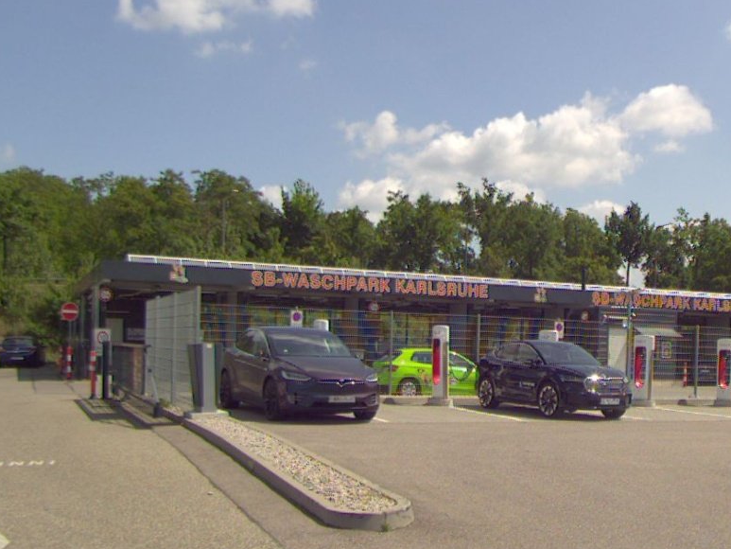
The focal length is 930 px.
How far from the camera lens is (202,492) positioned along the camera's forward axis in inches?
357

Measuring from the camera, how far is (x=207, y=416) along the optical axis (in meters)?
14.7

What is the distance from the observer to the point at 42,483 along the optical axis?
9.71m

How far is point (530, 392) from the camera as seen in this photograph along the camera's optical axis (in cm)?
1955

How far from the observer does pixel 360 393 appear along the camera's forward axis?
16590 millimetres

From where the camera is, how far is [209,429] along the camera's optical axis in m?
13.0

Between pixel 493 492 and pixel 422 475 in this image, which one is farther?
pixel 422 475

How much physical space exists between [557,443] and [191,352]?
612 cm

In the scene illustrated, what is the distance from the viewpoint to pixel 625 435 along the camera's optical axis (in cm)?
1472

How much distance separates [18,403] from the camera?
18.7m

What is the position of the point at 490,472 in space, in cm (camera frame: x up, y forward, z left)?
(-218, 1046, -143)

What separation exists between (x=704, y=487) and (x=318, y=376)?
26.5 ft

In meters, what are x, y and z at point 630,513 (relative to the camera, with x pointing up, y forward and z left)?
(-2.14, 8.32, -2.46)

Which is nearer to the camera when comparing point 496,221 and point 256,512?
point 256,512

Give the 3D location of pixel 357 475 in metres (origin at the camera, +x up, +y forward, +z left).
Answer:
(-1.90, 9.16, 0.06)

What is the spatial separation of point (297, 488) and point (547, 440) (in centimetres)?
588

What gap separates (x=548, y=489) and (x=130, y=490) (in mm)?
4159

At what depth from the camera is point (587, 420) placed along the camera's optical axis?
56.9 feet

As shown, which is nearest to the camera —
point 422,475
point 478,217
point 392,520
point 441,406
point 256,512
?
point 392,520

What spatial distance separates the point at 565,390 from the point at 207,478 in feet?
34.5

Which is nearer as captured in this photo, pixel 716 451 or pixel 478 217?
pixel 716 451

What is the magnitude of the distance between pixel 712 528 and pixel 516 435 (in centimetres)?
619

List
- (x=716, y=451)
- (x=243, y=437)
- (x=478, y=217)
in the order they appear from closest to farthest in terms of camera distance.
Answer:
(x=243, y=437) < (x=716, y=451) < (x=478, y=217)
